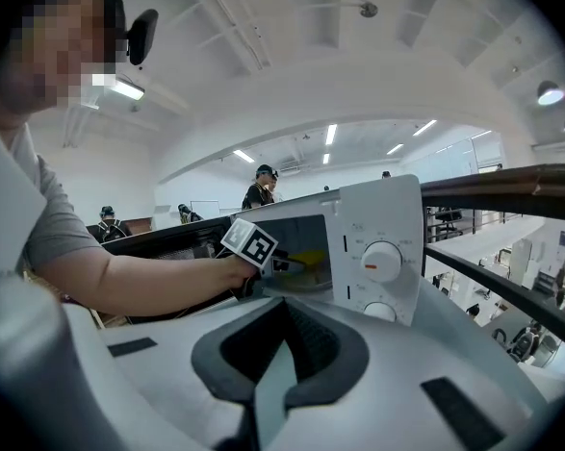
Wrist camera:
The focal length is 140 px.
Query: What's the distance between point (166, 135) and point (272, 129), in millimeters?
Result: 2369 mm.
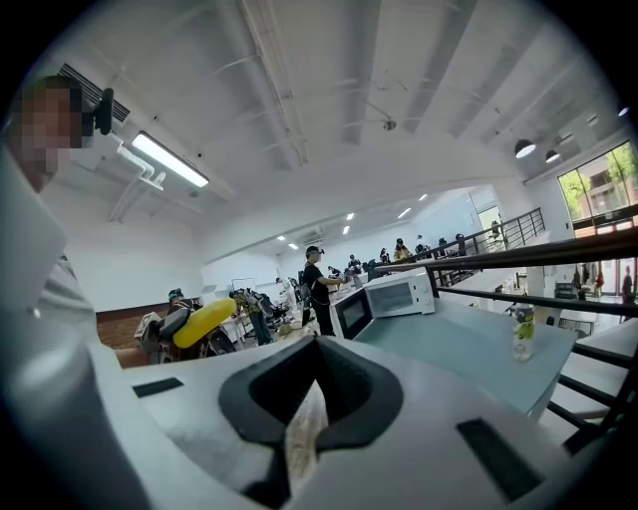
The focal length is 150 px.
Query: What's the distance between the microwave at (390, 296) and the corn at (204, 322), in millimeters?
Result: 974 mm.
